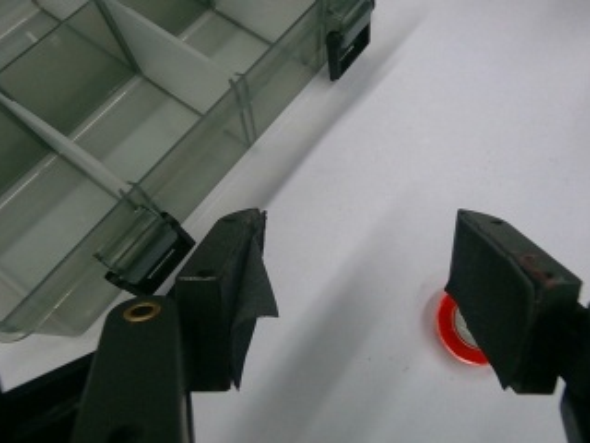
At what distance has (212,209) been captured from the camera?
160 millimetres

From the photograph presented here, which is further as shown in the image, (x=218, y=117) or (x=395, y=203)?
(x=395, y=203)

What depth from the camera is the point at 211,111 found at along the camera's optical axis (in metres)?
0.12

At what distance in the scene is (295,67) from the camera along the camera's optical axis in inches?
6.10

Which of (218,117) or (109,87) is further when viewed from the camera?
(109,87)

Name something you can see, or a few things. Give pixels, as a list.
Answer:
- ring (456, 335)

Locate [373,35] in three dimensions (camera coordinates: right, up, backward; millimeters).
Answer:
(38, 89, -190)

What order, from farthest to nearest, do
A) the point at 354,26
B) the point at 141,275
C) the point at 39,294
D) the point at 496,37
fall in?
the point at 496,37 → the point at 354,26 → the point at 141,275 → the point at 39,294

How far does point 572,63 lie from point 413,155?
0.10 metres

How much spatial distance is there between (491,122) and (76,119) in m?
0.18

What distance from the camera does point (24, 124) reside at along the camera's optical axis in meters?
0.15

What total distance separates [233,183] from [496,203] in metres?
0.11

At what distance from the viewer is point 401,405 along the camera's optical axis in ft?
0.44

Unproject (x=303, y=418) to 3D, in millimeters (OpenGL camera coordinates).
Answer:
(3, -66, -134)

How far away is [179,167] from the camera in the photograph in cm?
12.9

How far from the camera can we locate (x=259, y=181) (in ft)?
0.54

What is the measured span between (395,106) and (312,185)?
5.4 centimetres

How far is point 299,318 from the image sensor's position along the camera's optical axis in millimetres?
145
